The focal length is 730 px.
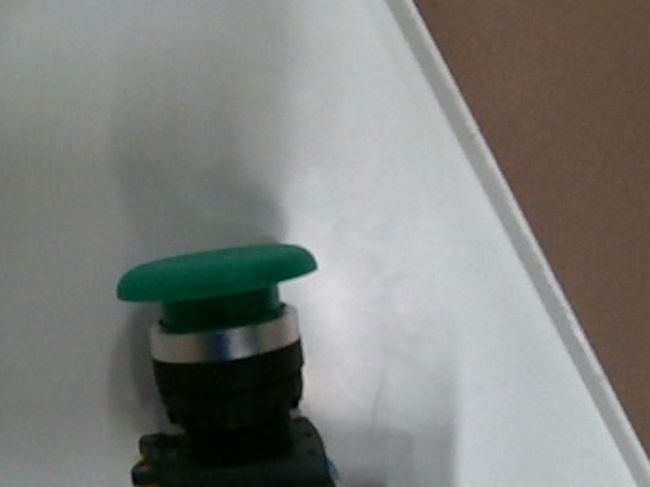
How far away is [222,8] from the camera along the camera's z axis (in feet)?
0.54

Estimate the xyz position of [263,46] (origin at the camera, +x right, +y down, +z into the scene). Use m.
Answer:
(-0.014, -0.045, 0.167)

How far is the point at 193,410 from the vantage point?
136mm

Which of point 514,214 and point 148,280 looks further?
point 514,214

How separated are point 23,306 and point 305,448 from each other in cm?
7.2

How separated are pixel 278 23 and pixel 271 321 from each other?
7.0 centimetres

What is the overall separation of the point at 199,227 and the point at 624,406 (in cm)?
14.1

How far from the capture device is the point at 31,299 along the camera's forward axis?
0.16 metres

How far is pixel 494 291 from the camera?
0.582 ft

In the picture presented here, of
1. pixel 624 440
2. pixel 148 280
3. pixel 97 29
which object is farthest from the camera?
pixel 624 440

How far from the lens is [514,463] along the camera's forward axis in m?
0.18

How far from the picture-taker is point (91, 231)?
0.16 m

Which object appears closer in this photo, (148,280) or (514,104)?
(148,280)

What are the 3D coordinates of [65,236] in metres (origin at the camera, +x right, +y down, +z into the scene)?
(-0.059, -0.002, 0.161)

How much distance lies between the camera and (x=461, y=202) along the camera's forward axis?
6.92 inches

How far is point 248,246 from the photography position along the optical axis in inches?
6.14

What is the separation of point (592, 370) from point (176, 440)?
0.11 m

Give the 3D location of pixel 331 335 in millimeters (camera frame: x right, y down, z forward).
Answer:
(1, 21, 171)

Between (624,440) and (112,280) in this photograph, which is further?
(624,440)

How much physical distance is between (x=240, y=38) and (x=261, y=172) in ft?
0.10

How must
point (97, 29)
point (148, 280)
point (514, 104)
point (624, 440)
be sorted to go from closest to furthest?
1. point (148, 280)
2. point (97, 29)
3. point (624, 440)
4. point (514, 104)

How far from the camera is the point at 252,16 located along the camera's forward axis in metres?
0.17
